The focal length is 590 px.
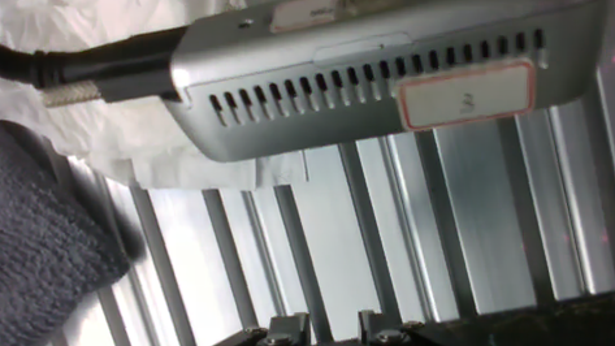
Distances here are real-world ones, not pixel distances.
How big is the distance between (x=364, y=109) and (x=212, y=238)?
233 mm

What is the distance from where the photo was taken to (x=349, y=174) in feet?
0.999

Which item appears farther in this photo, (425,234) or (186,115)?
(425,234)

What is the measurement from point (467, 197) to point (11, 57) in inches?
8.88

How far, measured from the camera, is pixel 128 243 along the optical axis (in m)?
0.340

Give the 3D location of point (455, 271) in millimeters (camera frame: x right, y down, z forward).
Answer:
(77, 51, 304)

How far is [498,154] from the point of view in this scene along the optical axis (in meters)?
0.286

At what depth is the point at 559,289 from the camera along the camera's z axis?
0.293 metres

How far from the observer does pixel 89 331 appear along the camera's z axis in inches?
14.10

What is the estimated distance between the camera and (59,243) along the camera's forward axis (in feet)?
1.062

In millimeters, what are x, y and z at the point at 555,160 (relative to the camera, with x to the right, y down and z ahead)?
(121, -6, 281)

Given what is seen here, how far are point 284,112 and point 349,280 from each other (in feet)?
0.715

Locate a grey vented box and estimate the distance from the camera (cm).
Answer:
(394,50), 9.9 cm

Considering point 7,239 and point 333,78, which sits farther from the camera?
point 7,239

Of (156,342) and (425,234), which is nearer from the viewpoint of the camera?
(425,234)

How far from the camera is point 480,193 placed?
29.2 cm

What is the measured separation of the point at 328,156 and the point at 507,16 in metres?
0.212

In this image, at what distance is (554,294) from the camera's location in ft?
0.967
